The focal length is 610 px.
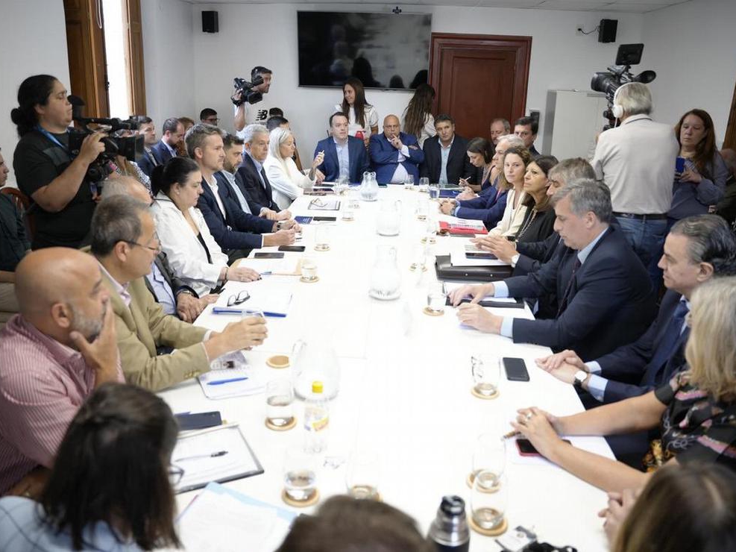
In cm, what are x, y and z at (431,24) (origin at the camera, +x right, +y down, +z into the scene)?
(82, -325, 789)

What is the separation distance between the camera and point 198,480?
145cm

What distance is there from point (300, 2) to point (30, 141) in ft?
18.5

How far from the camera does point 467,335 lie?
2390mm

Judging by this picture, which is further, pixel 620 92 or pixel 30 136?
pixel 620 92

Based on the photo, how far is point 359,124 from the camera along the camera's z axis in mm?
7378

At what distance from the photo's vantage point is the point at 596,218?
257cm

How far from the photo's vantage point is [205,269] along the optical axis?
305 cm

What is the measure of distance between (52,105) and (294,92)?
5471mm

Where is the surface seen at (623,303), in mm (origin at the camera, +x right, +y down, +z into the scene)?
(1030, 113, 2503)

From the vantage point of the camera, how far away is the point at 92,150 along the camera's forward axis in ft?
9.56

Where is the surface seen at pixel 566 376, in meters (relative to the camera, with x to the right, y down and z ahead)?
(0.66, 0.34, 2.07)

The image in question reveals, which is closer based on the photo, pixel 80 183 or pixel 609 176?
pixel 80 183

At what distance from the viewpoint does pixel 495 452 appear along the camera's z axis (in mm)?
1444

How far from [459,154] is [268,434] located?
207 inches

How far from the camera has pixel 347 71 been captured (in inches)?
314

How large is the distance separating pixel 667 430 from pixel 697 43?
246 inches

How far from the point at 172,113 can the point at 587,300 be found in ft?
20.1

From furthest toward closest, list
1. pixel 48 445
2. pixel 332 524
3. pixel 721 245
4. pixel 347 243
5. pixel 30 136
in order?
pixel 347 243, pixel 30 136, pixel 721 245, pixel 48 445, pixel 332 524

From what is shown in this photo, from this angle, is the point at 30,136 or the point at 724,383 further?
the point at 30,136

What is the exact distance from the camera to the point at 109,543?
1011 mm

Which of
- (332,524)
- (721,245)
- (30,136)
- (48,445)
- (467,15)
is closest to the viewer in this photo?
(332,524)

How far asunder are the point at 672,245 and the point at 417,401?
1.09 m
